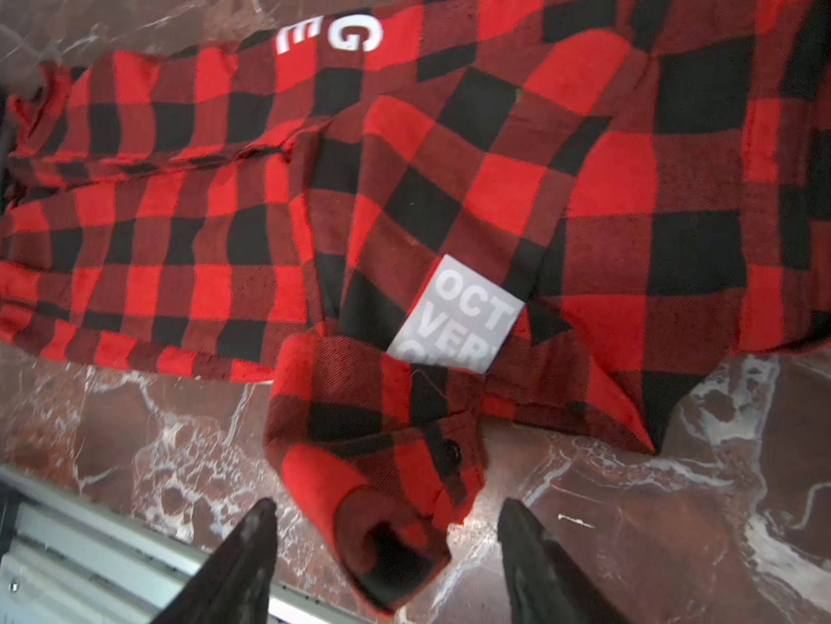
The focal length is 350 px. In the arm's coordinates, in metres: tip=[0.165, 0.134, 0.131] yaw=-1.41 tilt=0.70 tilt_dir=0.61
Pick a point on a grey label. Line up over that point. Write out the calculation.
Grey label: pixel (459, 316)
Spot straight below the gripper: (432, 456)
Error right in the picture ~ 0.010 m
Error up in the picture ~ 0.064 m
Picture right, in the arm's axes = (cos(yaw), sin(yaw)) = (cos(-1.41), sin(-1.41)) = (0.160, -0.987)
Picture up, in the arm's axes = (-sin(yaw), cos(yaw)) = (0.987, 0.160)
Move = error right * picture right + error up * picture up = 0.010 * (0.160, -0.987) + 0.064 * (0.987, 0.160) = (0.065, 0.000) m
Goal = tip + move = (0.165, 0.134) + (0.065, 0.000) = (0.230, 0.134) m
Distance to move = sqrt(0.065**2 + 0.000**2) = 0.065 m
Already lined up (within 0.02 m)? 0.065 >= 0.02, so no
